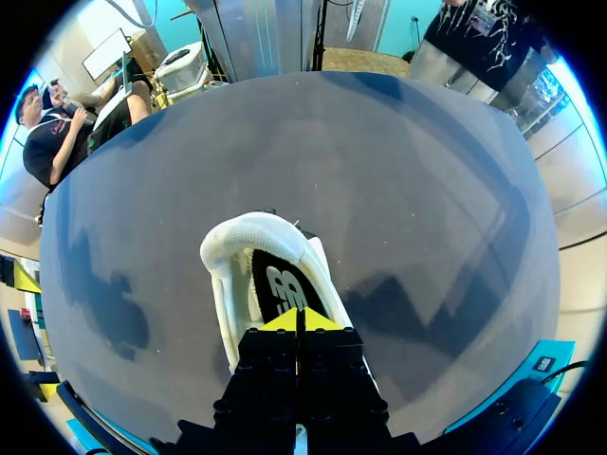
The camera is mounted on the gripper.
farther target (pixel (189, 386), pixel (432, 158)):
Pixel (432, 158).
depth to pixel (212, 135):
23.6 centimeters.
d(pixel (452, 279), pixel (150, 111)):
140.3 centimeters.
